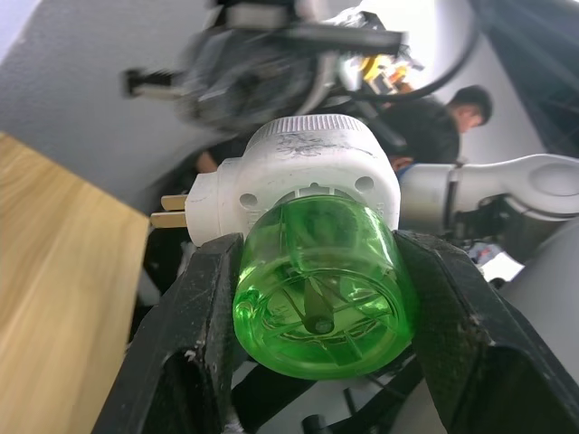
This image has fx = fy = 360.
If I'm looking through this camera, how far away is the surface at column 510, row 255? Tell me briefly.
Its depth is about 28.4 centimeters.
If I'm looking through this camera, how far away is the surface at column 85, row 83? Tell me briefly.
Its depth is about 62.5 centimeters.
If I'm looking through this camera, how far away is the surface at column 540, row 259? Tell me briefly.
Its depth is about 25.0 centimeters.
